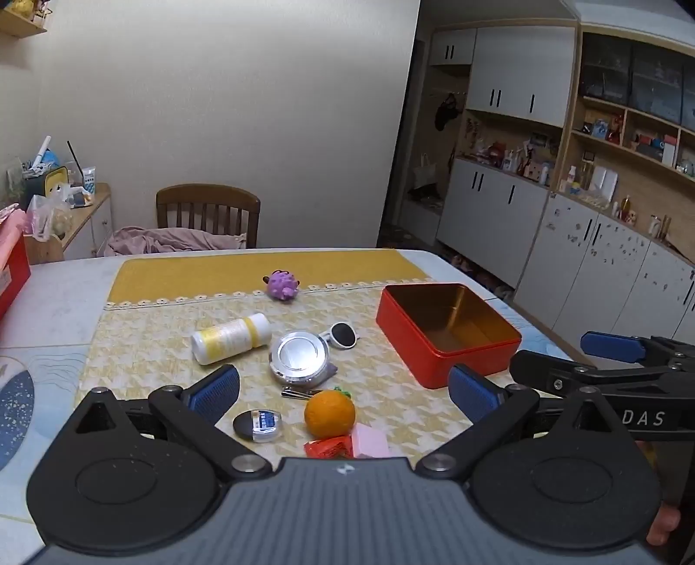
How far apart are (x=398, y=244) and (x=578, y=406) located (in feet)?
10.036

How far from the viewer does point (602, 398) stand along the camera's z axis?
0.072 metres

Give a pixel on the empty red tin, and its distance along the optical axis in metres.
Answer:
(448, 335), 0.562 metres

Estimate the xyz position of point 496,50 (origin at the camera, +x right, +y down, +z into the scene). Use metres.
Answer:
(1.256, -1.970, 1.913)

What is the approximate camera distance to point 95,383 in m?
0.311

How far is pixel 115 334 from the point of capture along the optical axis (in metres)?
0.402

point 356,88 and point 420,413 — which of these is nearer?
point 420,413

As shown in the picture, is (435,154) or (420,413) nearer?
(420,413)

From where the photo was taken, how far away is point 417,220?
10.545 feet

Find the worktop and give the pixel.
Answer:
(61,304)

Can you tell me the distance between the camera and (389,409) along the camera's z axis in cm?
38.5

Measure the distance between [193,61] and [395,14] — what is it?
3.072ft

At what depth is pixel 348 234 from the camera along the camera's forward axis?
1.616 meters

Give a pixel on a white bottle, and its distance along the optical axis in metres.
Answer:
[231, 338], 0.399 metres

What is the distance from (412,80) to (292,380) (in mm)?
3409

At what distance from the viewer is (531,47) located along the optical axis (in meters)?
1.629

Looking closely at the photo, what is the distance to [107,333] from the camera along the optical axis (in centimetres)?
39.6

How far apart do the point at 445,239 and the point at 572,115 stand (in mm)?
1629

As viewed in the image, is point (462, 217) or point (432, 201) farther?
point (432, 201)

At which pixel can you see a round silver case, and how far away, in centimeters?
(299,357), 39.5 centimeters

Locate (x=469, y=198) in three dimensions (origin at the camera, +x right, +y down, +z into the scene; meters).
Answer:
(1.058, -0.774, 2.535)

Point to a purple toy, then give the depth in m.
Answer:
[282, 285], 0.544 m
